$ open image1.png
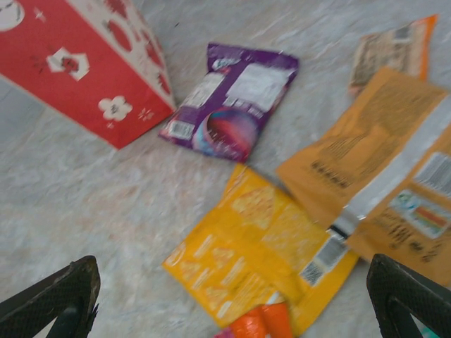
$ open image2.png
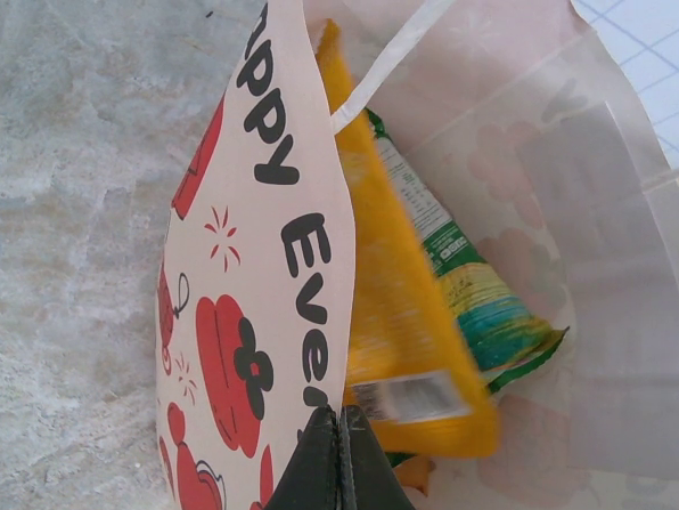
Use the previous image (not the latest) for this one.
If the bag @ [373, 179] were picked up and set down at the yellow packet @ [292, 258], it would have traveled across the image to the left.
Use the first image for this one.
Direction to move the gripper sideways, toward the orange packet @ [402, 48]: right.
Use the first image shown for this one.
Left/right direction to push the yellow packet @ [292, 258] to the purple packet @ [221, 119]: left.
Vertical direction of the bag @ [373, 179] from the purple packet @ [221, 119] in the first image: down
